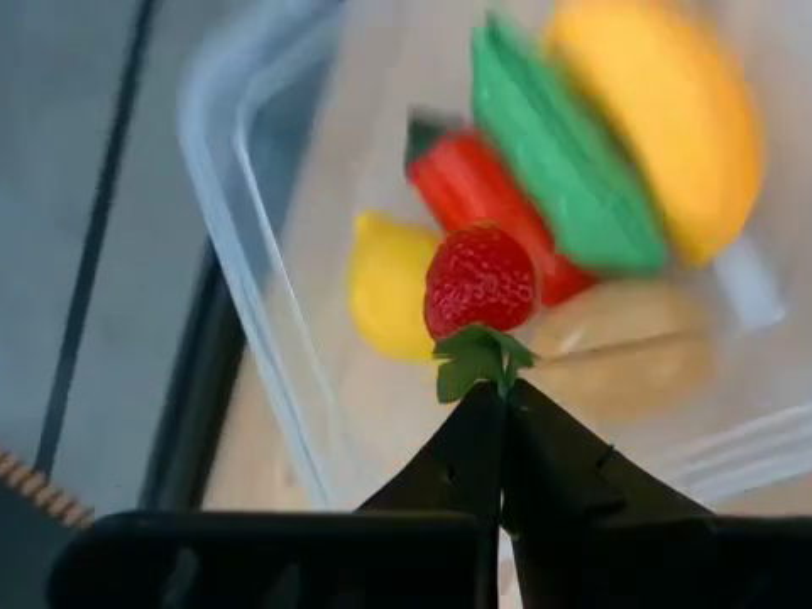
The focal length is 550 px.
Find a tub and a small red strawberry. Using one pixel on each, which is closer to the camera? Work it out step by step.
Tub: pixel (246, 254), depth ≈ 24.6 cm
Small red strawberry: pixel (482, 279), depth ≈ 10.8 cm
Compare the depths: 10.8 < 24.6
Closer to the camera: small red strawberry
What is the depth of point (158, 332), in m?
1.417
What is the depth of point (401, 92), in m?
0.220
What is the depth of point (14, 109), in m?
1.678
